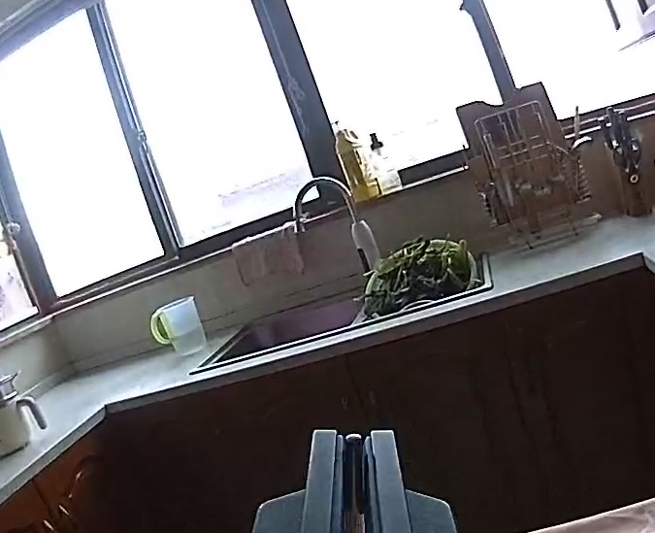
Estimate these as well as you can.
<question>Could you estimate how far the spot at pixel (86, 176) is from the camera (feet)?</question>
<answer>About 7.5 feet</answer>
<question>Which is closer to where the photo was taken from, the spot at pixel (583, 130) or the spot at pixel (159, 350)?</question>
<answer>The spot at pixel (583, 130)</answer>
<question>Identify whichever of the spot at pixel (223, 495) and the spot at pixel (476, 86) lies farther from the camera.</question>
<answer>The spot at pixel (476, 86)</answer>
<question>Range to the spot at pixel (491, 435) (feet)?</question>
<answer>About 4.4 feet</answer>
